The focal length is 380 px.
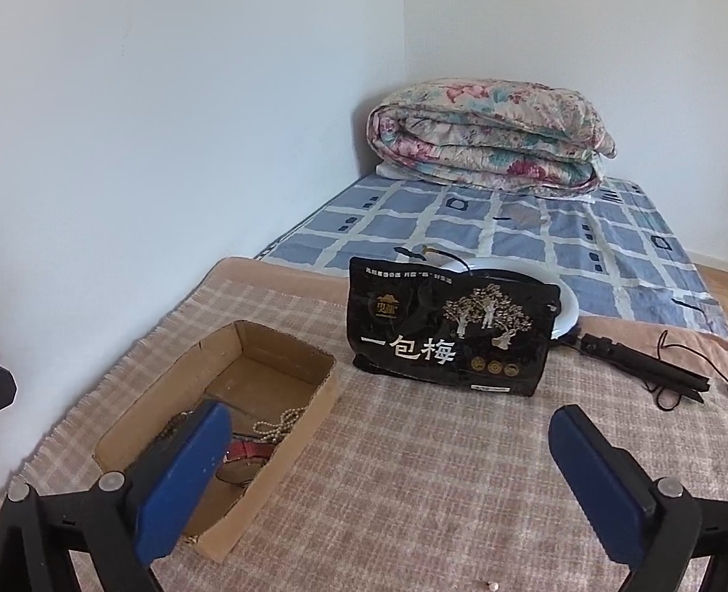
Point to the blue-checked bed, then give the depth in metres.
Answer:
(508, 231), 0.851 metres

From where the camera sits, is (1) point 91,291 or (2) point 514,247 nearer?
(1) point 91,291

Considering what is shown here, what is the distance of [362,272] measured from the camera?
43.5 cm

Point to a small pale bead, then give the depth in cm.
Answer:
(494,585), 24.7 cm

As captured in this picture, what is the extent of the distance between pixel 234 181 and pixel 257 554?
0.640m

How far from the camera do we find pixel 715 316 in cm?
52.4

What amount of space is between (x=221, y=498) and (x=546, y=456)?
345 millimetres

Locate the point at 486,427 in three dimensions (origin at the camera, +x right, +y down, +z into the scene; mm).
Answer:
(137, 148, 399)

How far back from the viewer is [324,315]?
587mm

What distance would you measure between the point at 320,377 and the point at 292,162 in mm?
605

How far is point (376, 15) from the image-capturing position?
1059mm

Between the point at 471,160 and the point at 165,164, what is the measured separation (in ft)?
2.779

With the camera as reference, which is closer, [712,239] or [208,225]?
[208,225]

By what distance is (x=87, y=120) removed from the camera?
380mm

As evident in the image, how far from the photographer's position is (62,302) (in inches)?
16.14

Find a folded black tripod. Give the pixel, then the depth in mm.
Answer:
(645, 365), 417 mm

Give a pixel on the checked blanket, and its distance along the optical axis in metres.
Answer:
(415, 481), 0.352 metres

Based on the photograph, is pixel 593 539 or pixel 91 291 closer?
pixel 593 539

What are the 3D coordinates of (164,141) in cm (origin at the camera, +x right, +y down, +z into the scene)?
(-32.3, -24.4, 51.9)

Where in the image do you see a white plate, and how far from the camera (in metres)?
(567, 303), 0.540 metres

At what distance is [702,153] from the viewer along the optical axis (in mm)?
1037

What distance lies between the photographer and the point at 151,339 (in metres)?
0.542
